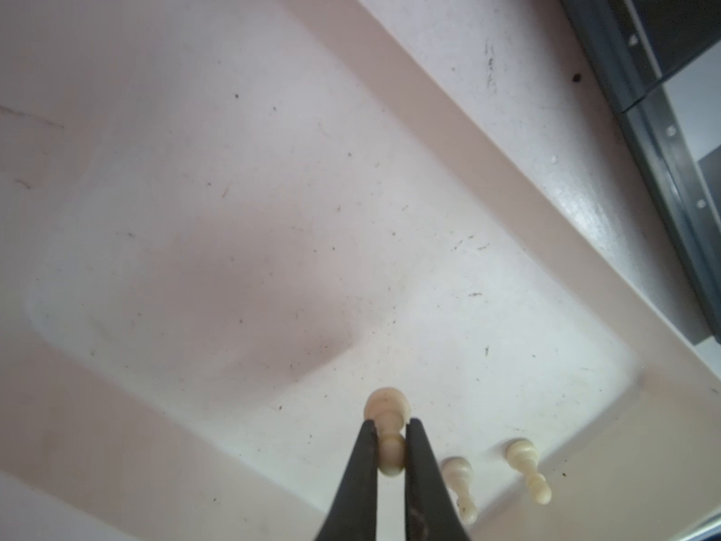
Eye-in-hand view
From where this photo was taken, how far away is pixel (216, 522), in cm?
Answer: Around 14.7 cm
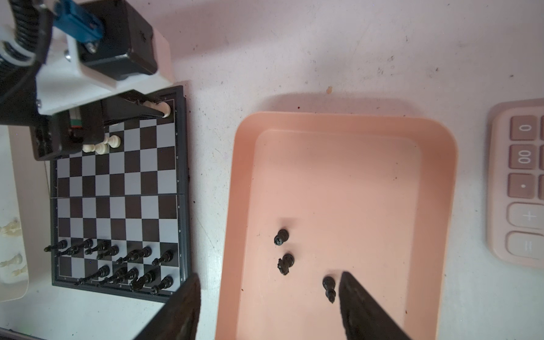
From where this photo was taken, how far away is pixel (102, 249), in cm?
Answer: Around 27.5 cm
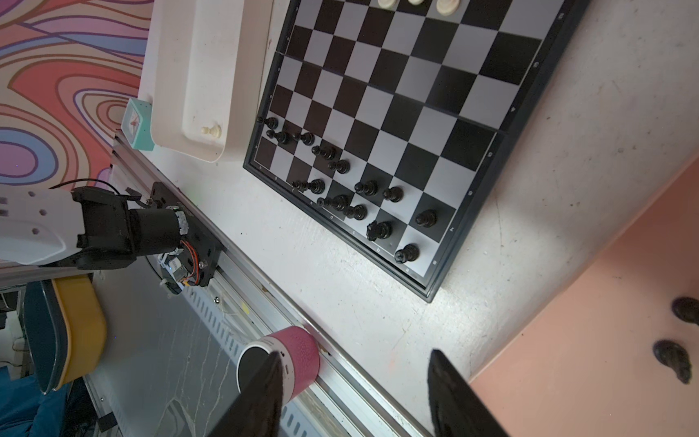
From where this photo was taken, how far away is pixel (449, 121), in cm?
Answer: Around 19.7 cm
